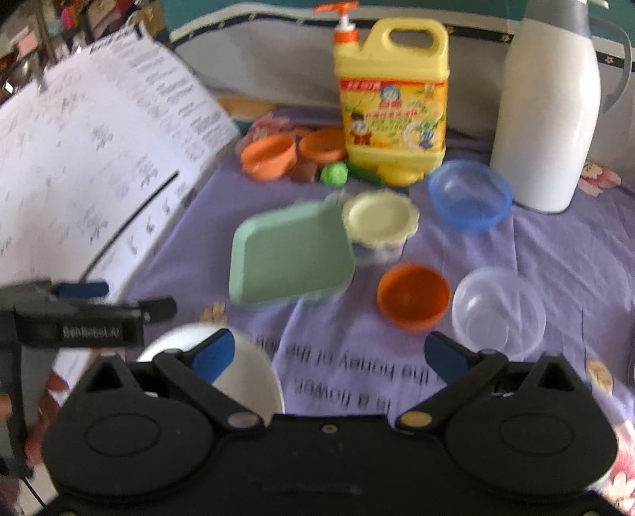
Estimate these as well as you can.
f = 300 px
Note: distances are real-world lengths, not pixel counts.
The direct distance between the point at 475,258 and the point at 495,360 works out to 259 millimetres.
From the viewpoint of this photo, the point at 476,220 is 292 millimetres away.
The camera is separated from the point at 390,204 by 376 millimetres.
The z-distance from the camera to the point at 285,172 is 461 millimetres.
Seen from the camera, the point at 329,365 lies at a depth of 259 millimetres.
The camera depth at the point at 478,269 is 296 millimetres.
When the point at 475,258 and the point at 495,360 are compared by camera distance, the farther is the point at 475,258.
